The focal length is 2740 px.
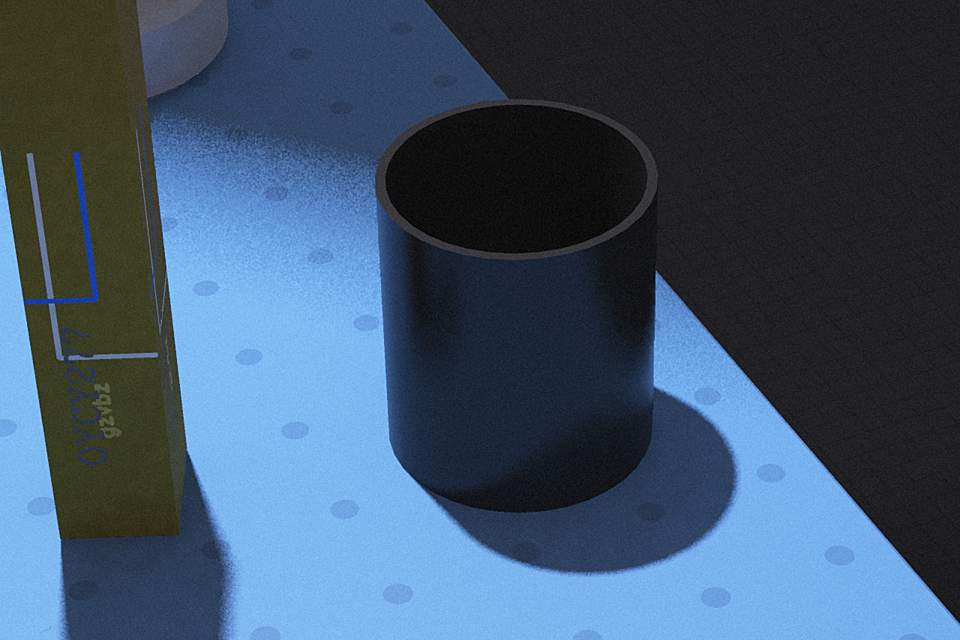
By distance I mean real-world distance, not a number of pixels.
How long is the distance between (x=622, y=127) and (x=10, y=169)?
0.617 ft

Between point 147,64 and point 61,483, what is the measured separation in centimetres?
23.7

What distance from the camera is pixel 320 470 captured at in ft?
2.76

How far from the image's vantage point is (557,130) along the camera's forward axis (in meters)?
0.83

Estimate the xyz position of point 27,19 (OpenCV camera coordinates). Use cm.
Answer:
(-11.7, -7.8, 70.8)

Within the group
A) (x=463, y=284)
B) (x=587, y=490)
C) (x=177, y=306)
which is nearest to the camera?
(x=463, y=284)

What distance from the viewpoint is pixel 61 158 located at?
2.411 feet

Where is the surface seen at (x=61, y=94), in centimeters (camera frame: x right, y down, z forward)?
(-11.0, -6.0, 72.2)

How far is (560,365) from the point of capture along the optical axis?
31.16 inches

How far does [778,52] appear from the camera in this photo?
8.305 feet

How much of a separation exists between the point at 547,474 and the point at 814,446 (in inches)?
50.83

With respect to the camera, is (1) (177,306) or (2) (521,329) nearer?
(2) (521,329)

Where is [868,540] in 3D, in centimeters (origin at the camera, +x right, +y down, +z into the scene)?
(11.5, 6.5, 81.1)

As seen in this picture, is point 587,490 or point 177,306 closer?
point 587,490

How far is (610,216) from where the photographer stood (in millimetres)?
839

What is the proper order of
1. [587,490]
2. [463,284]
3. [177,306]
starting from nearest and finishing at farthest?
[463,284]
[587,490]
[177,306]

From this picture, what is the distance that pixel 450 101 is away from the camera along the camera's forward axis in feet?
3.30

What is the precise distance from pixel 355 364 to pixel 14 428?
110 mm

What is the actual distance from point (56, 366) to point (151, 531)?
6.7 cm

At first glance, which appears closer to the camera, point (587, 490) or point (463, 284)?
point (463, 284)

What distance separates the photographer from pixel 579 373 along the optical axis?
2.612 feet

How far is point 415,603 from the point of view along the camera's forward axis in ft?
2.60

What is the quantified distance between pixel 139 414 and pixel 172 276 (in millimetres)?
140
